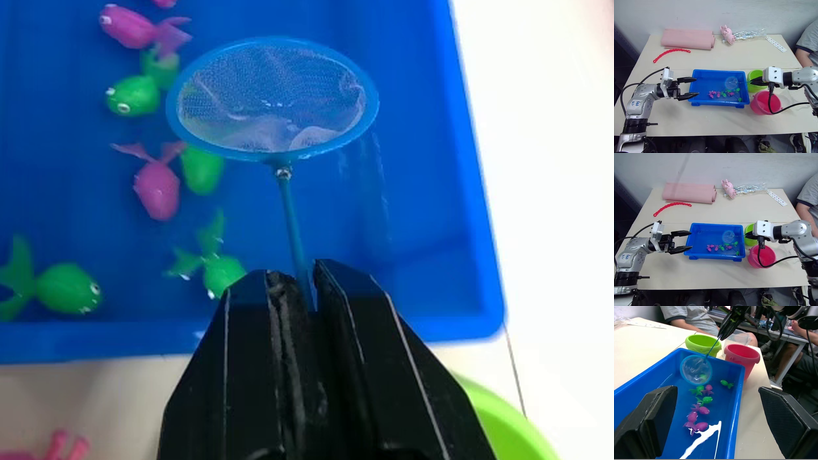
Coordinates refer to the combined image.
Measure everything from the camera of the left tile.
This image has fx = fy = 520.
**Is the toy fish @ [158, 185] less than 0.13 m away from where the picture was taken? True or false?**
false

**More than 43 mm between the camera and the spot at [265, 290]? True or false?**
true

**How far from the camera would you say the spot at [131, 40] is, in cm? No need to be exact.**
22 cm

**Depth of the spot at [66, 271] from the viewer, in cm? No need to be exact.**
18 cm

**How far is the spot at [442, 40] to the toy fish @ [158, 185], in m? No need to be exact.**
0.13 m

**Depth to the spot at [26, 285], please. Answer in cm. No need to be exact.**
18 cm

